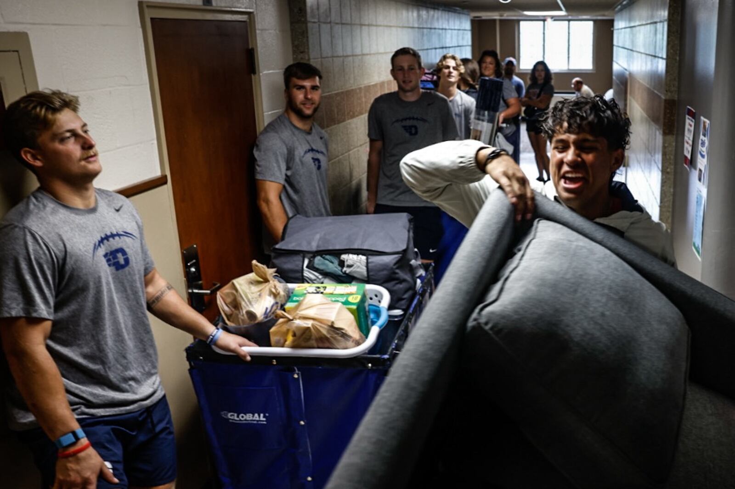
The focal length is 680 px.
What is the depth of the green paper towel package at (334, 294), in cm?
228.9
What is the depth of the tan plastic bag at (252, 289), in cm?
231.8
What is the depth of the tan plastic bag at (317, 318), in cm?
216.4
